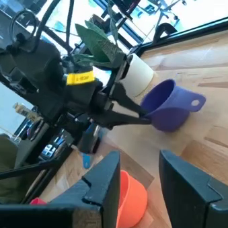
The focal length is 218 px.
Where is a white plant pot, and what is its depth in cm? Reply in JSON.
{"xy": [136, 74], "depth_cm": 56.4}
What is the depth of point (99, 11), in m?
3.349
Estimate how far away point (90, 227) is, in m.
0.044
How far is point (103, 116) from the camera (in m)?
0.359
